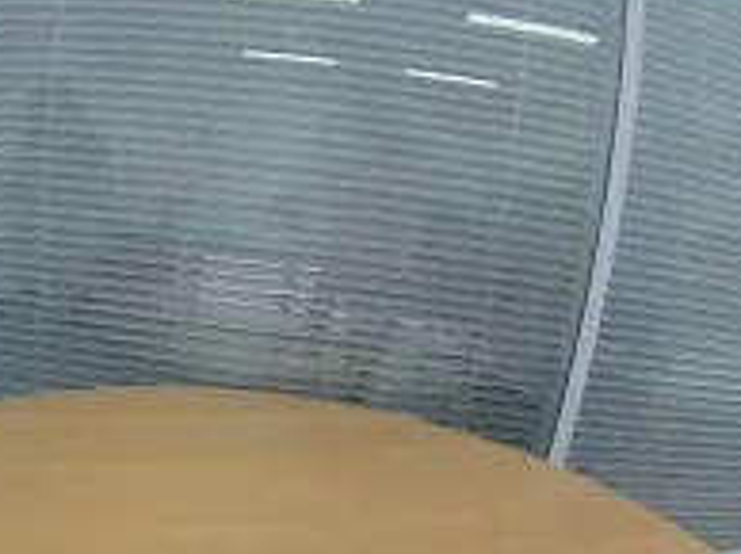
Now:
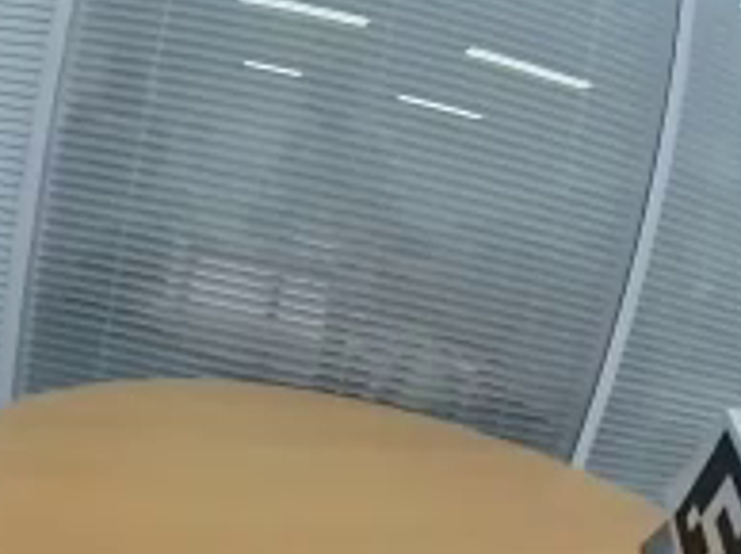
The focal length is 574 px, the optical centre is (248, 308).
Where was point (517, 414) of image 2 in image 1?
[487, 390]
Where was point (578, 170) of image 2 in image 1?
[534, 125]
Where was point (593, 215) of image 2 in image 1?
[558, 175]
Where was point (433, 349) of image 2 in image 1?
[383, 333]
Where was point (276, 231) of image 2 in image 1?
[202, 224]
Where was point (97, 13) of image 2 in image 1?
[4, 21]
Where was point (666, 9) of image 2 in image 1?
out of view
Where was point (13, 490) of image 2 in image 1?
out of view
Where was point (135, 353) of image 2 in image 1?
[74, 363]
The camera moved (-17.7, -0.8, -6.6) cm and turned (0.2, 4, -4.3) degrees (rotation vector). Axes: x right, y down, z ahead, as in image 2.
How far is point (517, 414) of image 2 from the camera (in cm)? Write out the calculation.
Match in image 1: (487, 390)
Lens distortion: too large to triangulate
Estimated depth ≈ 103.5 cm
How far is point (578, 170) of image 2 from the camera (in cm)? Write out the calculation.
Match in image 1: (534, 125)
Lens distortion: too large to triangulate
Estimated depth ≈ 95.0 cm
